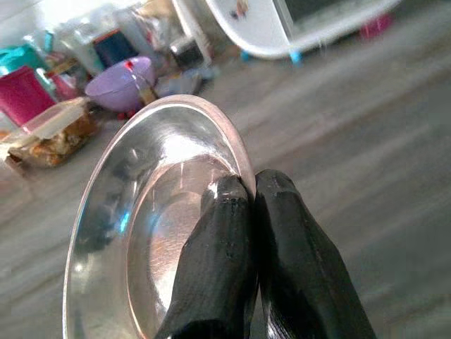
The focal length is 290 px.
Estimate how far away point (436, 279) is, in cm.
13.1
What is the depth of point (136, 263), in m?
0.180
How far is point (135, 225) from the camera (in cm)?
18.8
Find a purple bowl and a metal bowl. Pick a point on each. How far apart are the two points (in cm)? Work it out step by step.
Purple bowl: at (116, 90), depth ≈ 50.2 cm
Metal bowl: at (139, 211), depth ≈ 18.8 cm
Offset across the image ≈ 21.2 cm
Depth offset = 50.2 - 18.8 = 31.4 cm
Total distance = sqrt(offset across the image^2 + depth offset^2) = sqrt(21.2^2 + 31.4^2) = 37.9 cm
